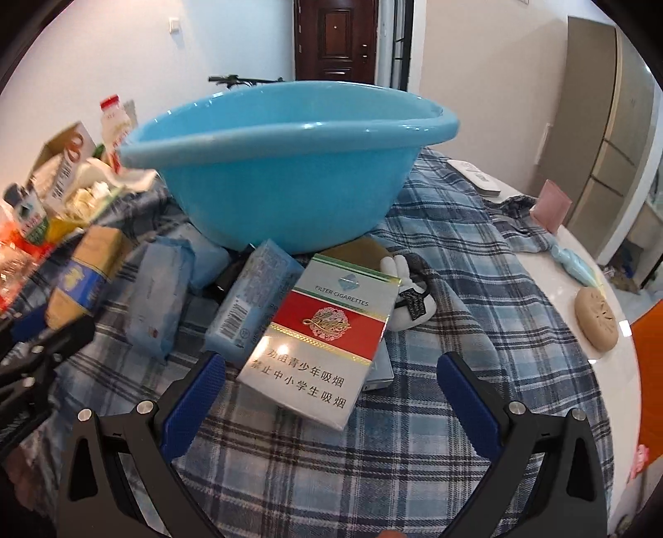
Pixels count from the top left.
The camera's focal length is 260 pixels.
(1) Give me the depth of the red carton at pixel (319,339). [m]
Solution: 0.119 m.
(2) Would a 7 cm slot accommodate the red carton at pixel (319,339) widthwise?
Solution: Yes.
